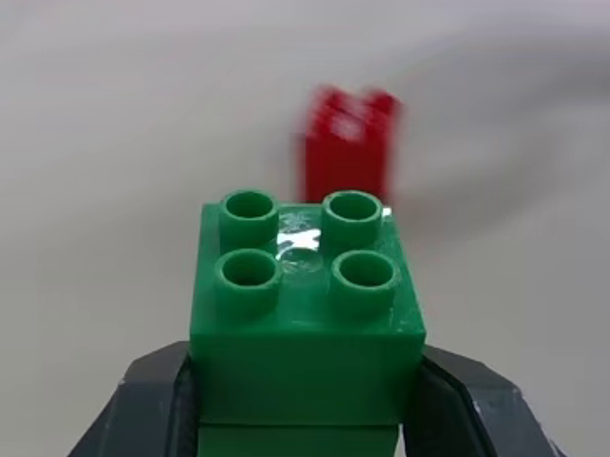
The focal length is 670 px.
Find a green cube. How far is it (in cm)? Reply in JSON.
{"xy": [306, 336], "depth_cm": 8.9}
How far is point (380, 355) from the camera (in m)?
0.090
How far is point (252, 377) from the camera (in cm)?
9.4
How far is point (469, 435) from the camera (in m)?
0.072
